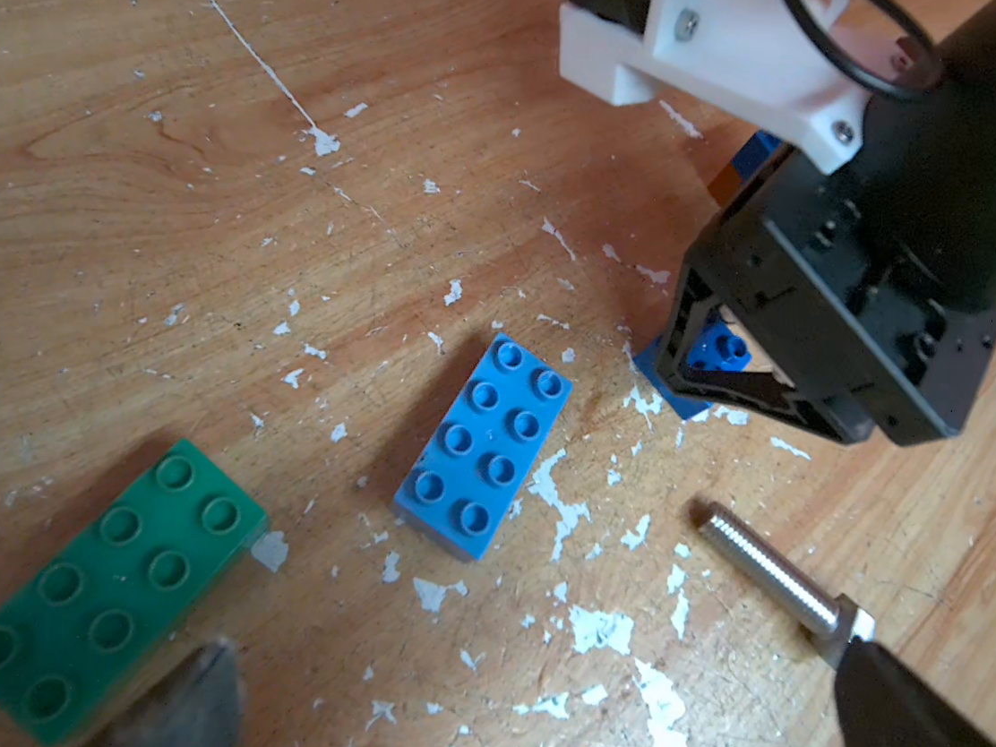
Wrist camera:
Query: Which way should the grey metal bolt located at (834, 618) slide to reach the farther side edge of the photo, right or left?
Result: Left.
Query: If the green brick located at (87, 618) were slid straight up to the top edge of the photo, would it still be in the right half?
Result: No.
Query: Quick one: tapping the grey metal bolt located at (834, 618) to move it farther from the green brick located at (87, 618). right or left side, as seen in the image?
Result: Left.
Query: If the picture were mirrored top-to-bottom, would the green brick located at (87, 618) then sit nearer the top edge than the light blue brick located at (469, 472)?
Result: Yes.
